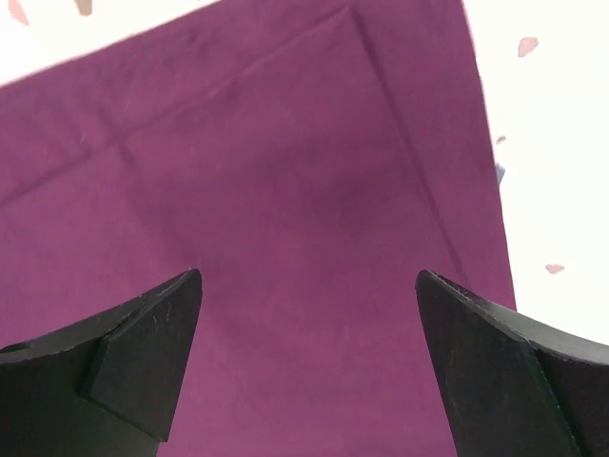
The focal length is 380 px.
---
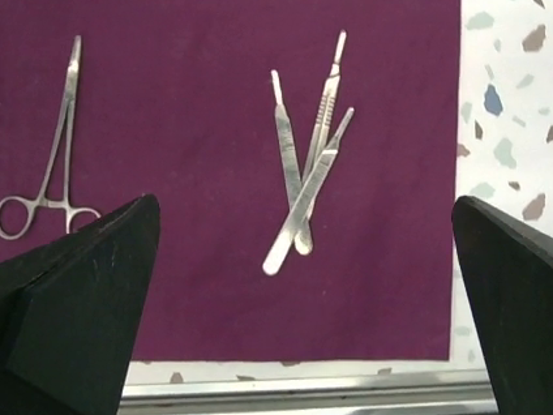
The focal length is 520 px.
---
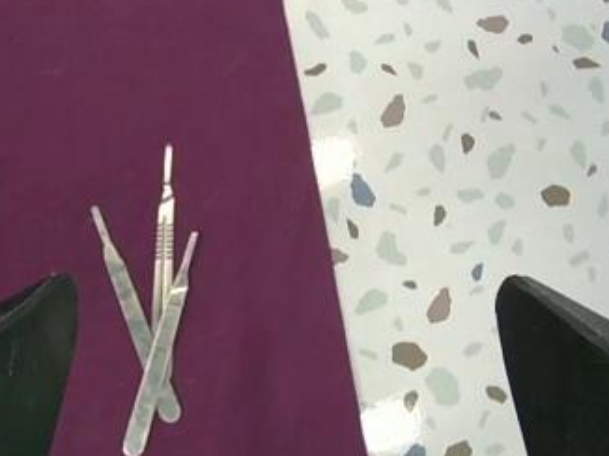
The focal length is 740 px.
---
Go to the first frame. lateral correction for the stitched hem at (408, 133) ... right
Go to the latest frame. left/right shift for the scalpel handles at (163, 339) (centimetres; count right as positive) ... -7.0
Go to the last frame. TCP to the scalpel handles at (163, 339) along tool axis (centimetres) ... 12.1
